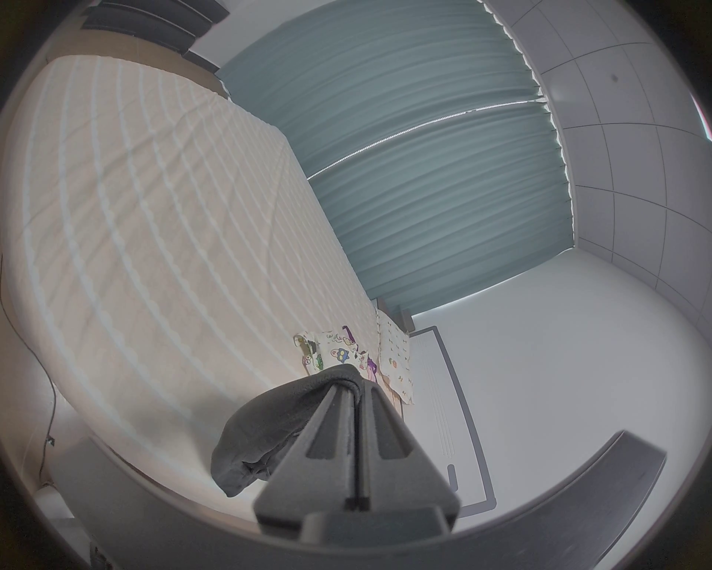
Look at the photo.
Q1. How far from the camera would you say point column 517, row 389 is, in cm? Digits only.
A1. 88.5

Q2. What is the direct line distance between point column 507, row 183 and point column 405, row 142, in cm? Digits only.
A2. 101.3

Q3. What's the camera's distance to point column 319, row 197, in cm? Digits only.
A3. 159.2

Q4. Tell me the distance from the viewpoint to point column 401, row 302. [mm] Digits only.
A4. 2031

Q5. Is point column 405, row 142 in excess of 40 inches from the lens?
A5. Yep

